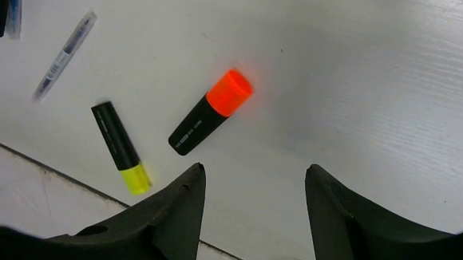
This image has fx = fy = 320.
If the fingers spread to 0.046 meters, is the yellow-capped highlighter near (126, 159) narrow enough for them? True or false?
True.
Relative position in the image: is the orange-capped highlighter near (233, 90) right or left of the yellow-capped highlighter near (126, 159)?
right
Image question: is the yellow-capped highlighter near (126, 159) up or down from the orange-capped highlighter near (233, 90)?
down
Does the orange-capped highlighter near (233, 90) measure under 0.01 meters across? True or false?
False.
